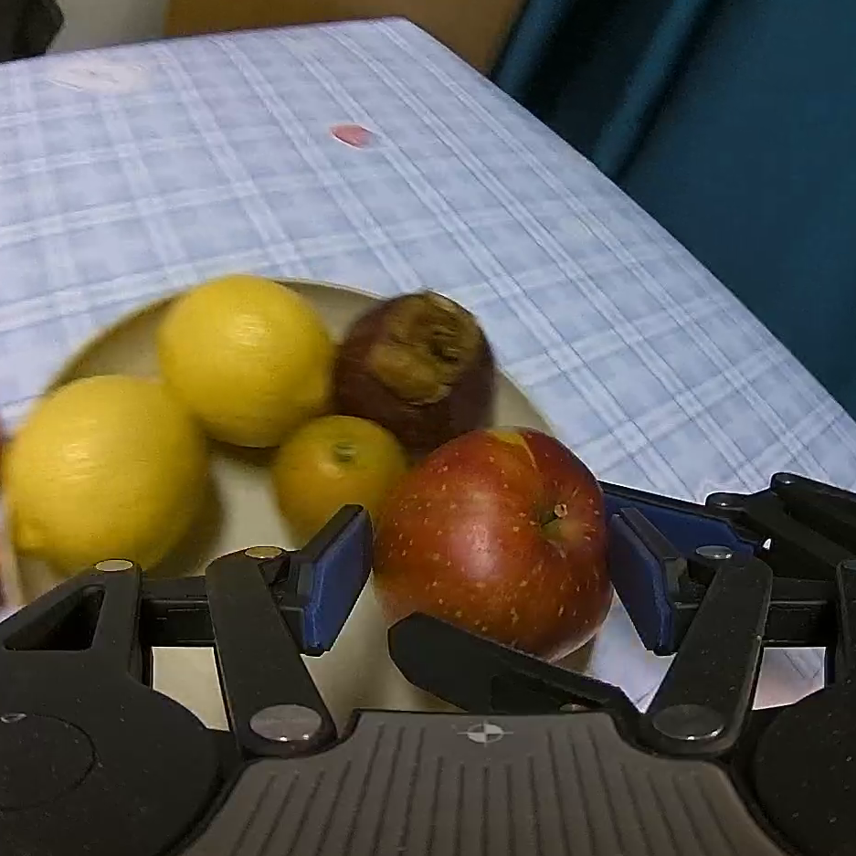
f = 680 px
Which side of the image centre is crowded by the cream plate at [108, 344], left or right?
left
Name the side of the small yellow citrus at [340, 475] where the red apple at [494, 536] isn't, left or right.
left
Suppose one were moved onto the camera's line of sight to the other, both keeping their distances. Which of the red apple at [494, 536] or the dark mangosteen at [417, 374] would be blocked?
the dark mangosteen
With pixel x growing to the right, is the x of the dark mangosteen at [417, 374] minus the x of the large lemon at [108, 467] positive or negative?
positive
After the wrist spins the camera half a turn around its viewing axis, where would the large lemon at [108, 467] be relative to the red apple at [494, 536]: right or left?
right
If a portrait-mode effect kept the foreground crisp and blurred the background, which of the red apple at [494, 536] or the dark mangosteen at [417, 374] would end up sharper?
the red apple
